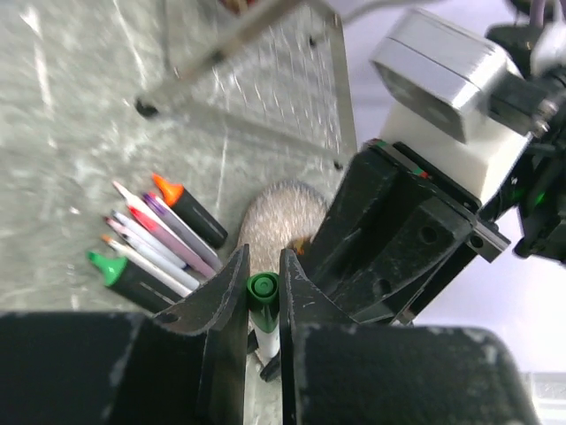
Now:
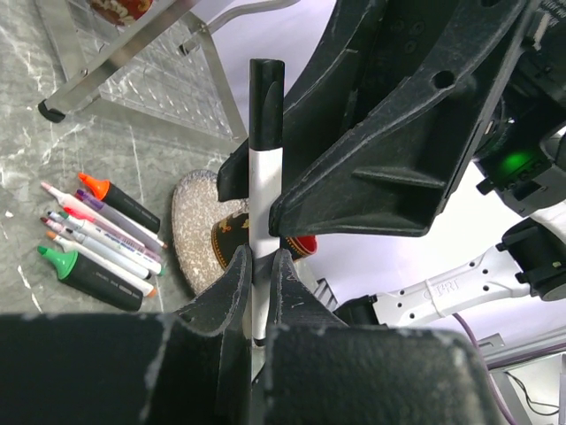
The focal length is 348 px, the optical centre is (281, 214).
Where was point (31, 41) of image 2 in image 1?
[148, 33]
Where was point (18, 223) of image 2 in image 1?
[80, 221]
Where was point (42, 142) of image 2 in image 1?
[129, 138]
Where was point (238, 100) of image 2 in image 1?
[356, 102]
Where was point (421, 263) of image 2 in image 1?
[539, 338]
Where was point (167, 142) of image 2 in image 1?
[263, 145]
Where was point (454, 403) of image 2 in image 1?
on the gripper
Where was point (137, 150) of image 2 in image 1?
[227, 151]
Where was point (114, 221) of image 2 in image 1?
[175, 230]
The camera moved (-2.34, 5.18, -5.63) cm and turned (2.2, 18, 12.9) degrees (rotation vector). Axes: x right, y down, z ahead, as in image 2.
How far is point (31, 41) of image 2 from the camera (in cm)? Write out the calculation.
Match in image 1: (148, 33)
Lens distortion: small
With the camera's turn undone = (148, 33) rotated by (-2.2, -18, -12.9) degrees = (-42, 67)
Shift in x = -42 - 31 = -73 px
Pixels from centre = -42 - 281 = -323 px
Depth = (focal length * move right - pixels from centre * move ahead) / shift = (348 * (-2.34) - (-323) * (-5.63)) / (-73) = (-814.32 - 1818.49) / (-73) = -2632.81 / (-73) = 36.1 cm
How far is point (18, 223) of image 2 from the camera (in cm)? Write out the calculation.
Match in image 1: (80, 221)
Lens distortion: small
With the camera's turn undone = (80, 221) rotated by (-2.2, -18, -12.9) degrees = (-95, 311)
Shift in x = -95 - 18 = -113 px
Pixels from centre = -95 - 281 = -376 px
Depth = (focal length * move right - pixels from centre * move ahead) / shift = (348 * (-2.34) - (-376) * (-5.63)) / (-113) = (-814.32 - 2116.88) / (-113) = -2931.2 / (-113) = 25.9 cm
